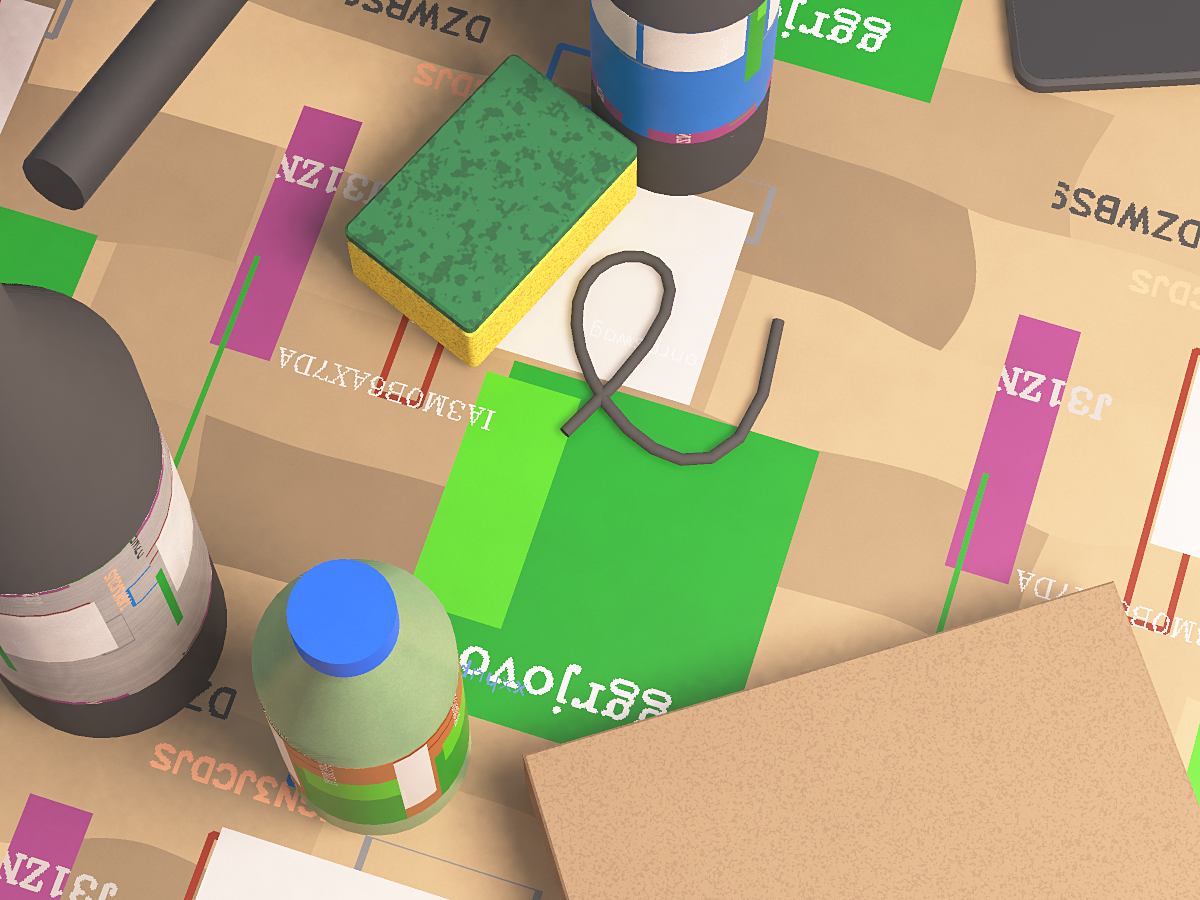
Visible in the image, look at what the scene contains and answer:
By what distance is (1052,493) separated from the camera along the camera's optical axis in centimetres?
97.7

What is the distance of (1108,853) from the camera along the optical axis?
35.42 inches

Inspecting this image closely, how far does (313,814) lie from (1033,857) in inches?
8.83

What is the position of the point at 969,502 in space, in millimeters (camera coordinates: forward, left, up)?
(976, -121, -17)

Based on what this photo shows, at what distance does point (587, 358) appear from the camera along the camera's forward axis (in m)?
0.99

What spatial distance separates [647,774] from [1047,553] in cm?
15.8

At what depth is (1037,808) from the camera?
904 mm

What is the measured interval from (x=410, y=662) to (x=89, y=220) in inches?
9.96

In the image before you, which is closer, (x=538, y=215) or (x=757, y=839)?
(x=757, y=839)

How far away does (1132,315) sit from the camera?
999mm

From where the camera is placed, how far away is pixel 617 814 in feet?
2.97

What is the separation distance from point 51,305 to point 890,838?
1.002ft

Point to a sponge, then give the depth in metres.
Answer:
[492, 209], 0.973 metres

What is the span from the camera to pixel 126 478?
0.79 metres

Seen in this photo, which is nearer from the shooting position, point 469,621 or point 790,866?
point 790,866

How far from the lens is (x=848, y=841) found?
35.47 inches

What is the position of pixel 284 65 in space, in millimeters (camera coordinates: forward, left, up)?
(1032, 109, 133)

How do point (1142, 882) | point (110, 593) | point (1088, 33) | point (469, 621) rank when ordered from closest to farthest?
point (110, 593), point (1142, 882), point (469, 621), point (1088, 33)
